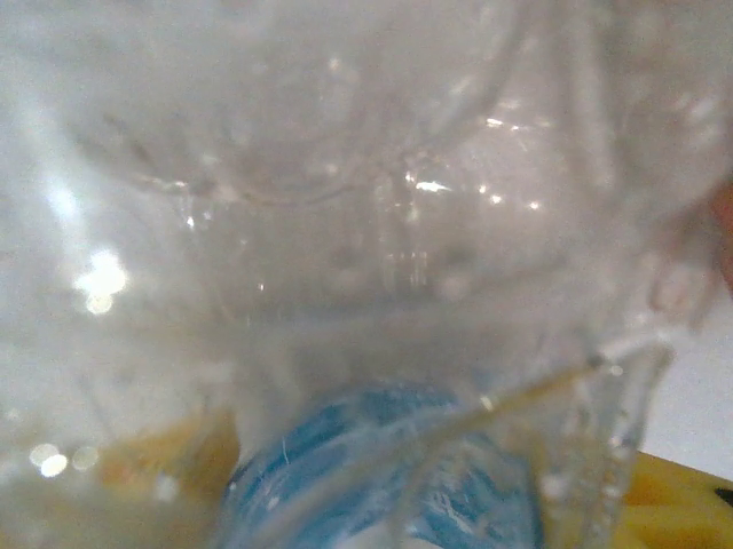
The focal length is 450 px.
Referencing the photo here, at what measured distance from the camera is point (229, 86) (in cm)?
7.4

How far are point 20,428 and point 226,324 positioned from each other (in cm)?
5.7

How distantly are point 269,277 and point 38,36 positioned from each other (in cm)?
5.3

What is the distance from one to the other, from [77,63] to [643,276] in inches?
4.41

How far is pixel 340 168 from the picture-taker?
0.08 metres

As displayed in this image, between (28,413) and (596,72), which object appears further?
(28,413)

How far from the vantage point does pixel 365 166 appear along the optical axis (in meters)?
0.08

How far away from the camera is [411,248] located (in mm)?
88

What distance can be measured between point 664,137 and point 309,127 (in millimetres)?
64

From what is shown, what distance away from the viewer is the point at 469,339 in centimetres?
9.9

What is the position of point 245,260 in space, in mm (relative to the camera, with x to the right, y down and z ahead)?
(-23, -3, 87)

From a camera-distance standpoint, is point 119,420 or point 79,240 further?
point 119,420

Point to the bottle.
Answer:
(367,286)

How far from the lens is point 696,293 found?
0.318ft

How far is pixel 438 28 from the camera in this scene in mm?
72

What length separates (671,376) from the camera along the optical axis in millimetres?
108

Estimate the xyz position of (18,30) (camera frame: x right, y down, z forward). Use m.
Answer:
(-0.053, -0.037, 0.068)
